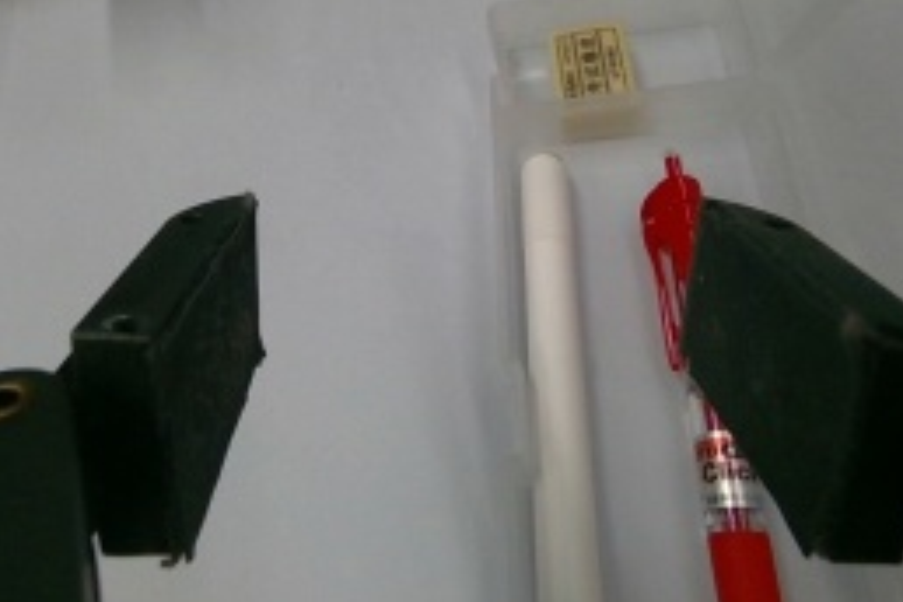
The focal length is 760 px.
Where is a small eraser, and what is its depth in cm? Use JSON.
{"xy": [593, 61], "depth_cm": 22.5}
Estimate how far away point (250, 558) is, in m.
0.181
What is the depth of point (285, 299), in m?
0.219
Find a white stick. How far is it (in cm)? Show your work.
Position in the image: (558, 351)
Opposite edges: (531, 384), (587, 382)
Span in the image = sqrt((587 - 531)^2 + (384 - 382)^2) = 56 px
True span ≈ 1.3 cm
Depth = focal length * true span / span in the image = 760 * 1.3 / 56 = 17.6 cm
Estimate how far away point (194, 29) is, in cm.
29.8
